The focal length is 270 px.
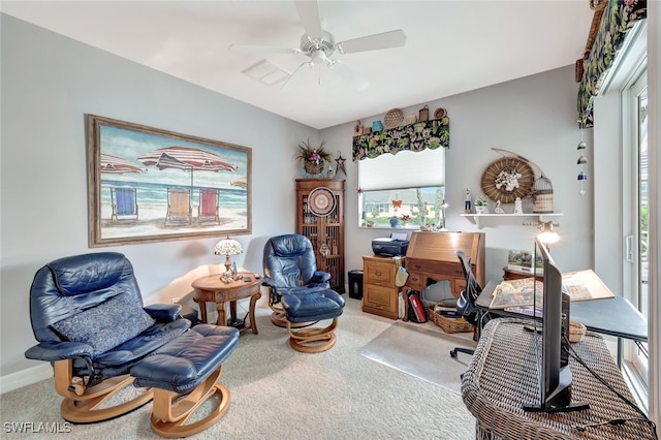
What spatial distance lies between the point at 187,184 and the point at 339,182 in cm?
216

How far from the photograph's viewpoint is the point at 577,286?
1.83m

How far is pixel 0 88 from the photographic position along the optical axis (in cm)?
199

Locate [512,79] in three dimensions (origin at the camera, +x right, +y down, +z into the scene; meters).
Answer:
(2.02, -1.56, 2.95)

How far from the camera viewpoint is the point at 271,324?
3.19 meters

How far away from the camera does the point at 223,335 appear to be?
1.99 m

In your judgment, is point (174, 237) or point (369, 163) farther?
point (369, 163)

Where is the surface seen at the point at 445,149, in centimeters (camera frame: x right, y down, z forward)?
(150, -92, 347)

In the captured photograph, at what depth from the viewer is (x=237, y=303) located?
346 centimetres

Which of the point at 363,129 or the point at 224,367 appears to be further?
the point at 363,129

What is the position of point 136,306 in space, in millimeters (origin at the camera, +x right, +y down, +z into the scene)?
(-1584, 706, 2180)

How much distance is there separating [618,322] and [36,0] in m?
4.14

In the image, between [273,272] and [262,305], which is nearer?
[273,272]

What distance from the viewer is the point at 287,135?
4.15m

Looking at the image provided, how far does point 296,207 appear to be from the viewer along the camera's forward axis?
14.1 feet

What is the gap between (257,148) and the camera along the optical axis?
3.75m

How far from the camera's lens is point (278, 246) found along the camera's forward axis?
11.0 feet

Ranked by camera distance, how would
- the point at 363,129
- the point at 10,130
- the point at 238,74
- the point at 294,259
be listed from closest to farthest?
1. the point at 10,130
2. the point at 238,74
3. the point at 294,259
4. the point at 363,129

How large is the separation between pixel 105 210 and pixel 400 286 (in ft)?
10.5

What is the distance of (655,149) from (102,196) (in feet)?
11.7

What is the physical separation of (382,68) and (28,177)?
3.21 metres

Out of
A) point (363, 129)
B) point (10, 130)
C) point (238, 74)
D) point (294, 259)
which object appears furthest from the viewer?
point (363, 129)

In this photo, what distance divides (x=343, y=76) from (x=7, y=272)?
3040mm
